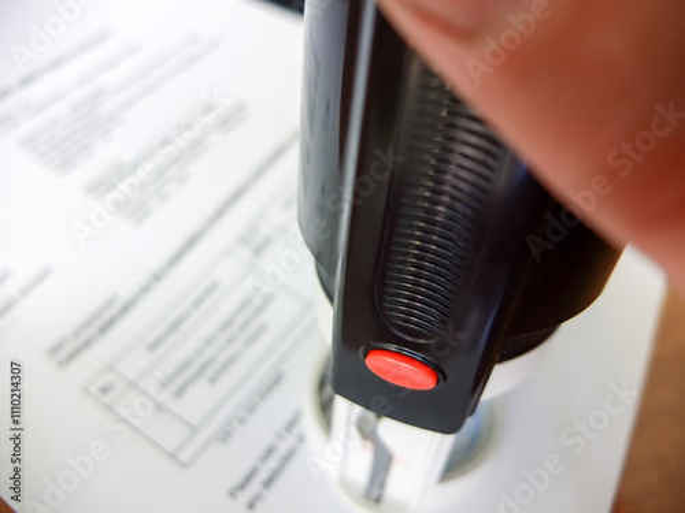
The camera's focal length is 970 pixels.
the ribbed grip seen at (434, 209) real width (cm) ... 1
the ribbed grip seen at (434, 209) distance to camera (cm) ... 10
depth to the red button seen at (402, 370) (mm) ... 111
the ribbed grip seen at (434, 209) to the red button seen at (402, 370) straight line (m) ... 0.02
